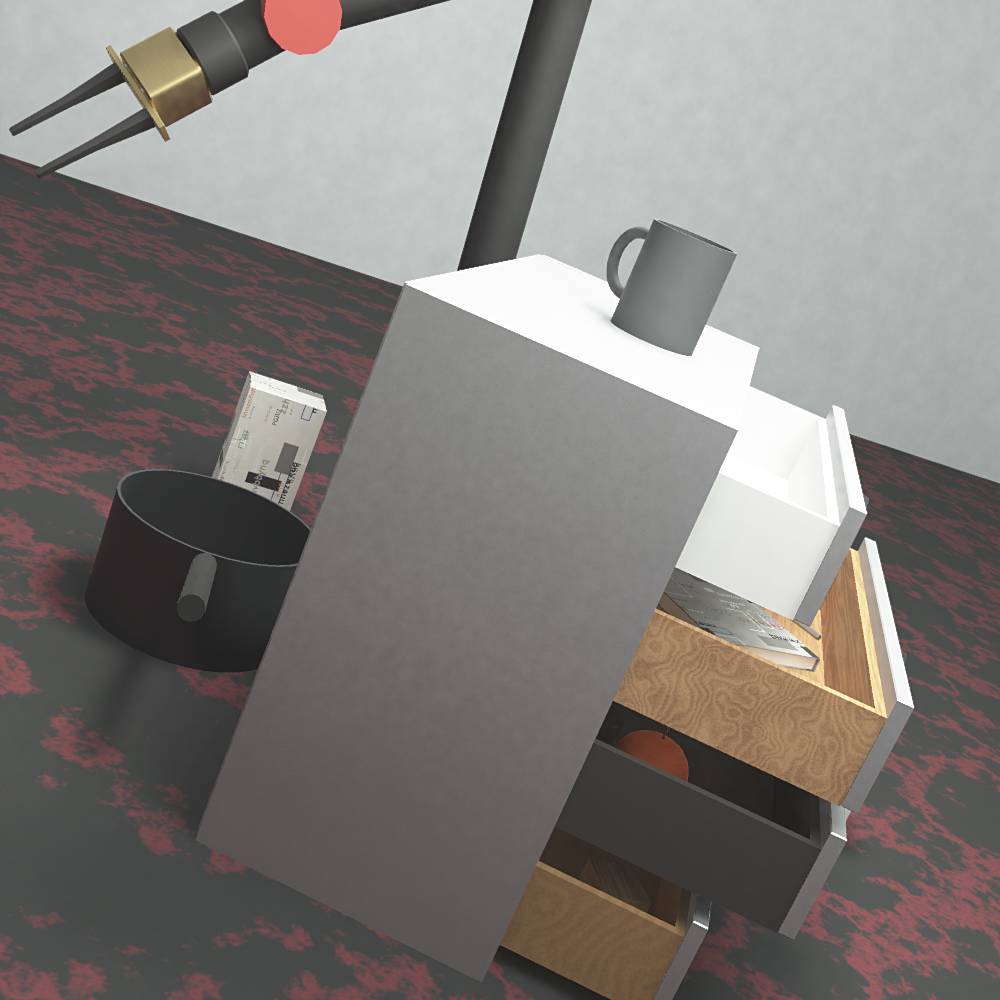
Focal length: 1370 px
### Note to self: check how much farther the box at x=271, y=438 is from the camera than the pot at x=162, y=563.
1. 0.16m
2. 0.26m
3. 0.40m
3

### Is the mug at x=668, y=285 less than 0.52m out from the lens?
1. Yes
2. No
2

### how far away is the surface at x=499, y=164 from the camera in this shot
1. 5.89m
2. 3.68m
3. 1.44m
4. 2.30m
3

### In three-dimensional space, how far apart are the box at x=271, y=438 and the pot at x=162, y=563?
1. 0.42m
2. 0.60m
1

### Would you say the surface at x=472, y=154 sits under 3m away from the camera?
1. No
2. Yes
1

